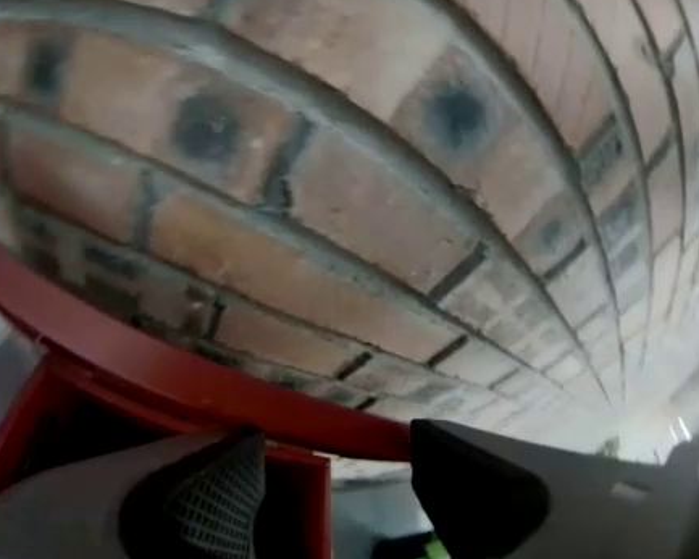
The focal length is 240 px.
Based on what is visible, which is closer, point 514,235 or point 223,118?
point 223,118

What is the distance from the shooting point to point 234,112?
88 millimetres

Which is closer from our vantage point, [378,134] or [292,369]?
[378,134]

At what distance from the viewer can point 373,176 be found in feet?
0.36

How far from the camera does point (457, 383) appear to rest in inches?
9.79

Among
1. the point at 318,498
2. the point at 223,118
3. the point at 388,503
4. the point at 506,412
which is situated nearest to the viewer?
the point at 223,118

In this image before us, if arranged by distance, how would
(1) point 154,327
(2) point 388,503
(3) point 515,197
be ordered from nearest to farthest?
(3) point 515,197
(1) point 154,327
(2) point 388,503

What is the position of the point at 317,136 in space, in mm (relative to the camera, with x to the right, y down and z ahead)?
(-13, -62, 99)

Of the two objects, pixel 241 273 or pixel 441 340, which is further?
pixel 441 340

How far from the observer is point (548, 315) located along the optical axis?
0.19m

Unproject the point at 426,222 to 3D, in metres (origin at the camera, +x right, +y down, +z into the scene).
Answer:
(0.041, -0.031, 0.127)

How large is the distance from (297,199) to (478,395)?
31.8 centimetres

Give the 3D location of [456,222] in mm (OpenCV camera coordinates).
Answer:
(58, -32, 128)

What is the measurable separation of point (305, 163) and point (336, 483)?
886 millimetres

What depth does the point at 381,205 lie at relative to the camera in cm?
12.0

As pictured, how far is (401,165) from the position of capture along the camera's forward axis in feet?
0.36

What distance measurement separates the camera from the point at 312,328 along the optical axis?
0.563ft

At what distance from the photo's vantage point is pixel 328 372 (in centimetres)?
21.0

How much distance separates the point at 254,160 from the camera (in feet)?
0.33

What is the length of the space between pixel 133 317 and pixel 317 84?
198 millimetres

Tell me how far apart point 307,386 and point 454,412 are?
0.23 meters

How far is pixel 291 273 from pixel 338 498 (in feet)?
2.96

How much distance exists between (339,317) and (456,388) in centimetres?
19.1
